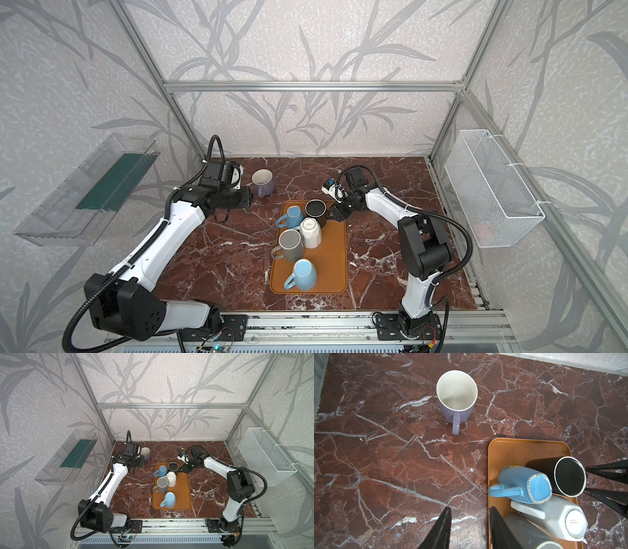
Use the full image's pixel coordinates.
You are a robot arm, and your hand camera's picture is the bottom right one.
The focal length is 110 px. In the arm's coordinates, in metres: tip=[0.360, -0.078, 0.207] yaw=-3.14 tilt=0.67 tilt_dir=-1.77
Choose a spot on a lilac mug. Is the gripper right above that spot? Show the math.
Lilac mug: pixel (456, 397)
Where the gripper would land: (457, 487)
Offset right in the picture ≈ -0.007 m
Offset up in the picture ≈ 0.230 m
Picture right, in the arm's axes = (cos(yaw), sin(yaw)) = (cos(-3.14), sin(-3.14)) = (-1.000, -0.002)
Picture up, in the arm's axes = (-sin(yaw), cos(yaw)) = (0.002, -1.000)
Move = offset right × picture right + offset up × picture up = -0.007 × (-1.000, -0.002) + 0.230 × (0.002, -1.000) = (0.007, -0.230) m
New position = tip + move = (0.360, -0.078) + (0.007, -0.230) = (0.367, -0.308) m
Length of the move = √(0.007² + (-0.230)²) = 0.230 m
Lined up (within 0.02 m)? 0.230 ≥ 0.02, so no
